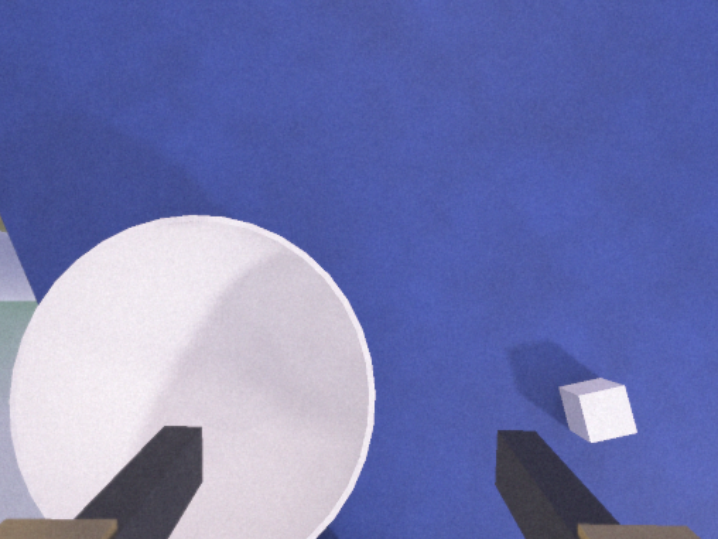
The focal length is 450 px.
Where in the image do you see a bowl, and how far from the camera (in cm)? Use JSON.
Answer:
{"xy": [198, 361], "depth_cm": 29.6}

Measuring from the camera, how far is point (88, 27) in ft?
1.05

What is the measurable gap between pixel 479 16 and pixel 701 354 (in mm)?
270

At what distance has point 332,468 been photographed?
0.25 metres

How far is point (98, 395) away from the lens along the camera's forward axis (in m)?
0.27

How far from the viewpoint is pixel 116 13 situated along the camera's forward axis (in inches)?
12.59

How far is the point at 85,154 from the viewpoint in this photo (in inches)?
12.30

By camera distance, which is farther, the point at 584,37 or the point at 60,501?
the point at 584,37

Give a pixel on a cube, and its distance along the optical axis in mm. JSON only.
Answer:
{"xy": [598, 409], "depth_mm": 266}

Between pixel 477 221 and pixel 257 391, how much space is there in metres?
0.18

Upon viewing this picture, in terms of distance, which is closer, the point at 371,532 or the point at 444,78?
the point at 371,532

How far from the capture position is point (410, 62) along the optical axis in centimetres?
31.3

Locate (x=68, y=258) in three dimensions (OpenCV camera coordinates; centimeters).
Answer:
(-19.8, -0.8, 30.7)

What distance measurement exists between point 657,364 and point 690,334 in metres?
0.03

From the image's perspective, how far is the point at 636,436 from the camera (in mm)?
292

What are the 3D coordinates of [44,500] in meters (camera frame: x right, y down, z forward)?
(-0.156, 0.114, 0.223)

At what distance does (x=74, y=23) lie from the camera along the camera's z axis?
320 millimetres

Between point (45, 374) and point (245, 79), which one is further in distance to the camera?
point (245, 79)

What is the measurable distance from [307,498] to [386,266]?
0.15 m
